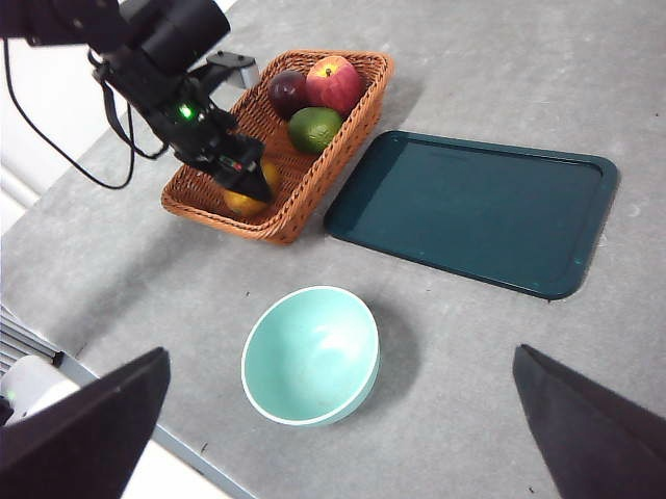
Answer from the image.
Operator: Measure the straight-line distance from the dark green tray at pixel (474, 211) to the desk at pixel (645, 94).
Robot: 223 millimeters.
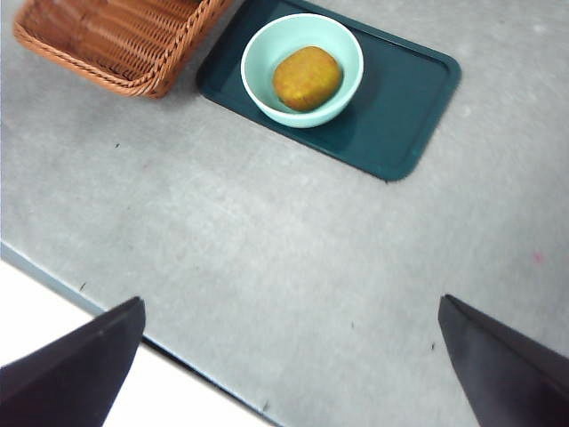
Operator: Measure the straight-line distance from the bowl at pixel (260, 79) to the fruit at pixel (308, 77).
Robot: 52 millimeters.
